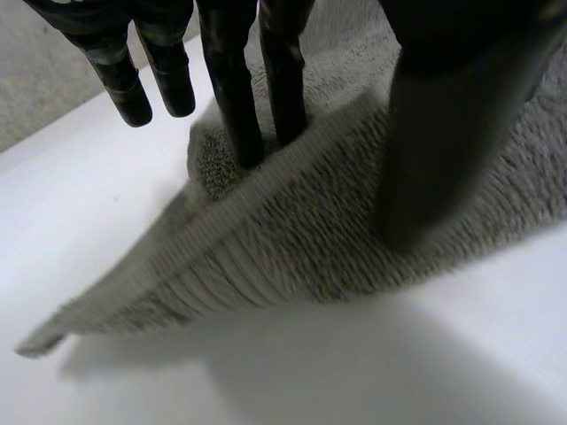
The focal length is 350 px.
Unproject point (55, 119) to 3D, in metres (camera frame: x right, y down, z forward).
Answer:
(-0.340, -0.143, 0.512)

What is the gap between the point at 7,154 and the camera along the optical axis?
1.475ft

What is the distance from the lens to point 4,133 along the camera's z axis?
1.600ft

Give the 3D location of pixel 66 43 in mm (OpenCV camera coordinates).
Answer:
(-305, -241, 484)

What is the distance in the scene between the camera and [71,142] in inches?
15.13

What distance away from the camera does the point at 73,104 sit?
516mm

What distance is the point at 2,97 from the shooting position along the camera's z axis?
47.1cm

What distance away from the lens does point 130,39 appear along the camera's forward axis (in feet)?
1.707

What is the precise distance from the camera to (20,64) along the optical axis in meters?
0.467

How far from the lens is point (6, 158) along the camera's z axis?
0.432 meters

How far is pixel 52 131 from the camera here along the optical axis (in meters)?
0.450
